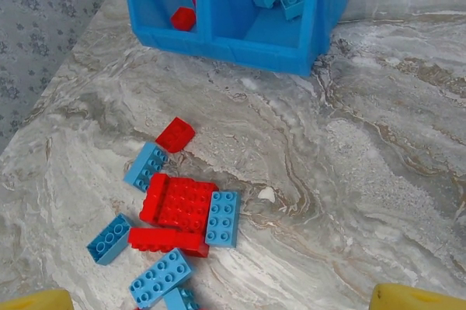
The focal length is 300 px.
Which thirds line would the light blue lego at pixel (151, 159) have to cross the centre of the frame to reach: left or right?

Right.

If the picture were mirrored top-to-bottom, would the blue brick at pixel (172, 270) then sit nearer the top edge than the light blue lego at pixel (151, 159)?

Yes.

